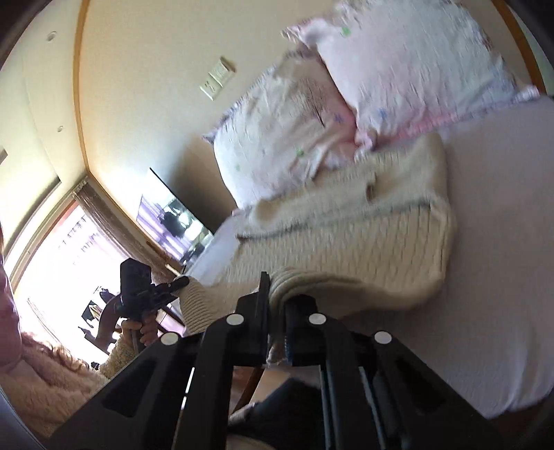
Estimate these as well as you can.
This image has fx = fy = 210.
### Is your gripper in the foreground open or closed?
It looks closed, with its fingers pinched together on some fabric.

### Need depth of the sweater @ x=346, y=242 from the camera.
28.5 cm

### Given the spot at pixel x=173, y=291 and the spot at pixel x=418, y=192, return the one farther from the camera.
the spot at pixel x=173, y=291

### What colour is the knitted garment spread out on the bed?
The knitted garment is cream.

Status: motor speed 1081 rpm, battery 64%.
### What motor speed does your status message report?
1081 rpm

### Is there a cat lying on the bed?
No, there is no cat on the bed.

